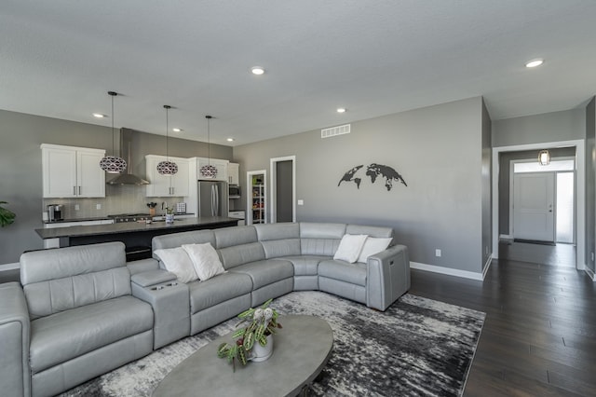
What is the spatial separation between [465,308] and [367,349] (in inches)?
65.2

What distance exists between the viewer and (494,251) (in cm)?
580

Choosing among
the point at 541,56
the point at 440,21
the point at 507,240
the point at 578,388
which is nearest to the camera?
the point at 578,388

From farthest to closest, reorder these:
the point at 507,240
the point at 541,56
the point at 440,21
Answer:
the point at 507,240
the point at 541,56
the point at 440,21

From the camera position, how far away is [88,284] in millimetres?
2482

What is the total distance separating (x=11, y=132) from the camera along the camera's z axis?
5.01 meters

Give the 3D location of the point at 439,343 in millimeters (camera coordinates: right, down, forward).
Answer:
(1322, 1357, 2531)

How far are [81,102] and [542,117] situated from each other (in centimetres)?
822

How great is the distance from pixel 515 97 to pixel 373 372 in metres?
4.66

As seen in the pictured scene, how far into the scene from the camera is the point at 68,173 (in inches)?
211

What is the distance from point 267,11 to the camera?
2266 millimetres

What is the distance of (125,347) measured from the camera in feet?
7.20

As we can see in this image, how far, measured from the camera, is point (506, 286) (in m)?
4.04

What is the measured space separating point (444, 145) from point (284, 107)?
9.37ft

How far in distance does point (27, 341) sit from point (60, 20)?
102 inches

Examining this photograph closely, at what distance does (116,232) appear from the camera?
12.2 ft

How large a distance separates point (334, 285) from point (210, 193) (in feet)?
15.5

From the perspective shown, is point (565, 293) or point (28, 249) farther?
point (28, 249)

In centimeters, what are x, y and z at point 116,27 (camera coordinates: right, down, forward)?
(-166, -157, 248)

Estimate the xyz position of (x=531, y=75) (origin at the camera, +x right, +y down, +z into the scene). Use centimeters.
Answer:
(305, -160, 353)

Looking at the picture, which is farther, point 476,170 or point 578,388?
point 476,170

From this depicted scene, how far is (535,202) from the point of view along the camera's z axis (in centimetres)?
762
